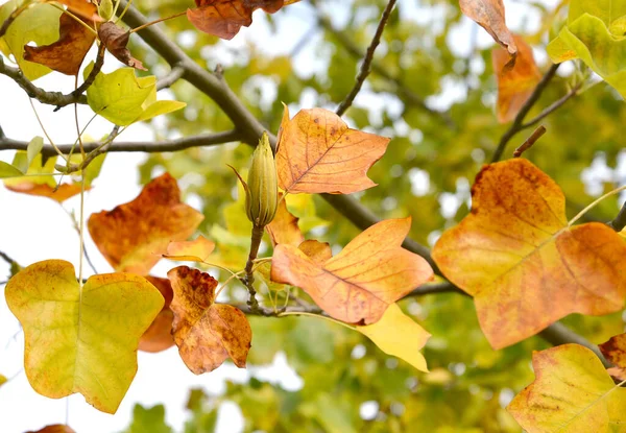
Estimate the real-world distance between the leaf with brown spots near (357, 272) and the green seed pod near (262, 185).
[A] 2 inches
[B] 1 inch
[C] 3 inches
C
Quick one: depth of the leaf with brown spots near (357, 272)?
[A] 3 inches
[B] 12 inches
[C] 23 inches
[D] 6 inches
C
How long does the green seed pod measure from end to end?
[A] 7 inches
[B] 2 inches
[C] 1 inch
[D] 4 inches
B
